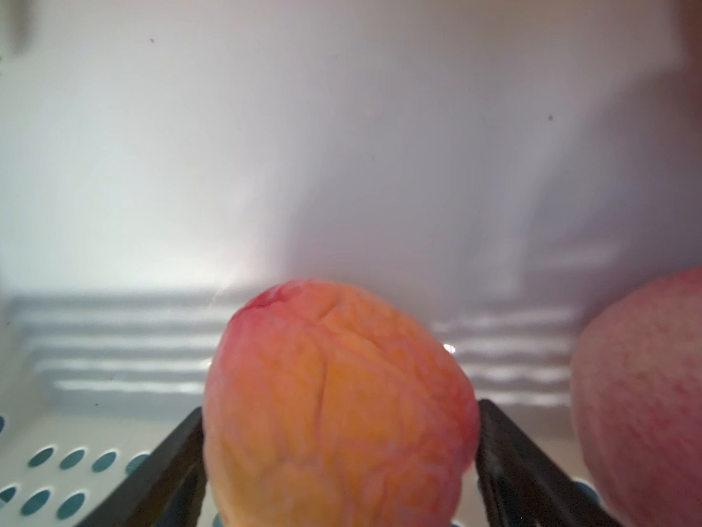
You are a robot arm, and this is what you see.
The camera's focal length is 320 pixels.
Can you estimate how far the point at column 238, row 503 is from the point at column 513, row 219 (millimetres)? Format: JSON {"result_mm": 102}
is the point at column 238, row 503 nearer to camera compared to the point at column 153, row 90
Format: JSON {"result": true}
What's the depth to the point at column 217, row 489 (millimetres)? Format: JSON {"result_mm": 73}
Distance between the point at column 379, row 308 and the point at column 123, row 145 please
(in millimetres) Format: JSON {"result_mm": 96}
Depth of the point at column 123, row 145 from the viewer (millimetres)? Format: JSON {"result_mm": 100}
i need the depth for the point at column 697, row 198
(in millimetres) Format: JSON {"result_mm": 96}
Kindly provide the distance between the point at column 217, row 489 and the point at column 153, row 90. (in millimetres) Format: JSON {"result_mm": 104}
